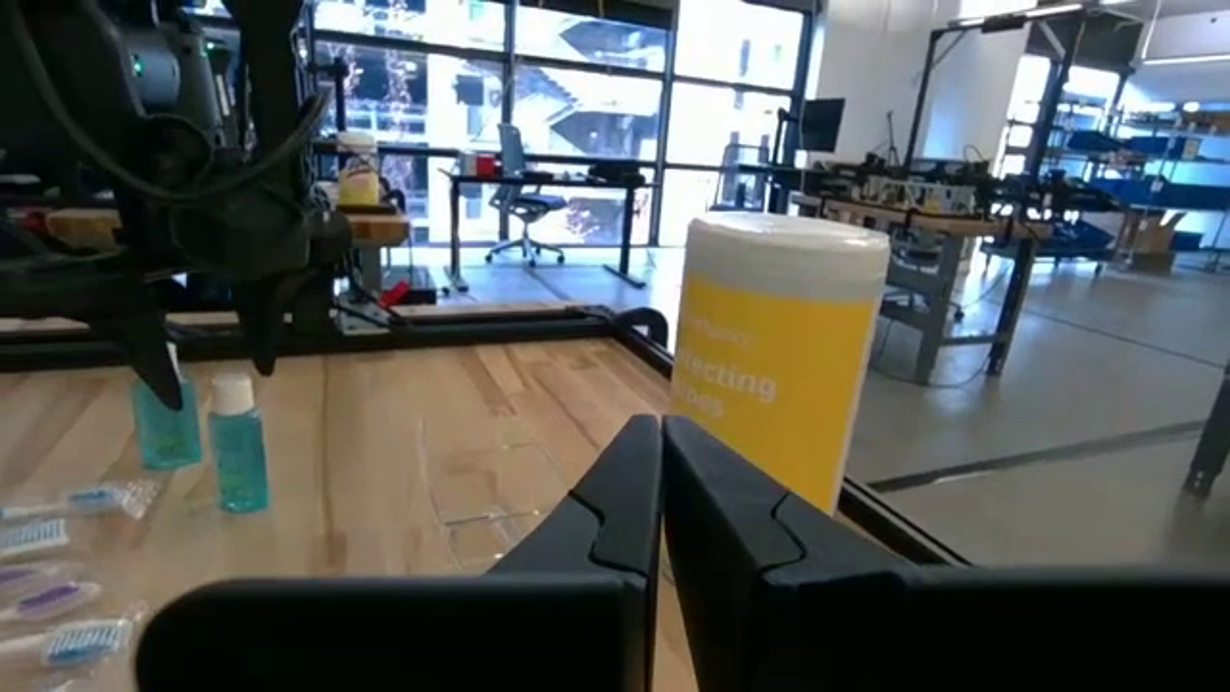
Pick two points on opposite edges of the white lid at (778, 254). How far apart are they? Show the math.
Physical span ≈ 9.9 cm
Edge pixels: (686, 246), (887, 265)
Apparent span = √((887 − 686)² + (265 − 246)²) = 202 px
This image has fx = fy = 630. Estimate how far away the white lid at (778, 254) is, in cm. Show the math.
Distance from the camera = focal length × physical span / apparent span = 630 × 9.9 / 202 = 30.9 cm
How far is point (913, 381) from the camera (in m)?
3.155
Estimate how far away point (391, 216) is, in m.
1.683
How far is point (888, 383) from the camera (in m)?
3.099
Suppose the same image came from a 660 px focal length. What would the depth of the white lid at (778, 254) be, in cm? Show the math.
Distance from the camera = focal length × physical span / apparent span = 660 × 9.9 / 202 = 32.3 cm
